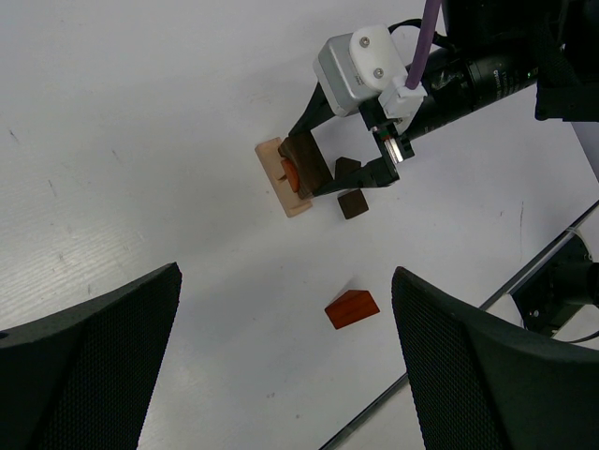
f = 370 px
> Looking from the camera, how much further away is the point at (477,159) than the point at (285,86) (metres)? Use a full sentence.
Seen from the camera, the point at (477,159) lies further off than the point at (285,86) by about 0.112 m.
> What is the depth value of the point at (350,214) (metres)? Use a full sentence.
In camera coordinates, the point at (350,214) has a depth of 0.451 m.
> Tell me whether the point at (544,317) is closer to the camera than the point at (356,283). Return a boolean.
false
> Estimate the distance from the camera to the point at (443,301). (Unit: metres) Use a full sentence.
The point at (443,301) has a depth from the camera of 0.104 m.
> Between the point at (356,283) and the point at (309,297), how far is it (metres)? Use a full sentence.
The distance separating the point at (309,297) and the point at (356,283) is roughly 0.065 m.
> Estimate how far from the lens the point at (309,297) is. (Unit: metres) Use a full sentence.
The z-distance from the camera to the point at (309,297) is 0.428 m.
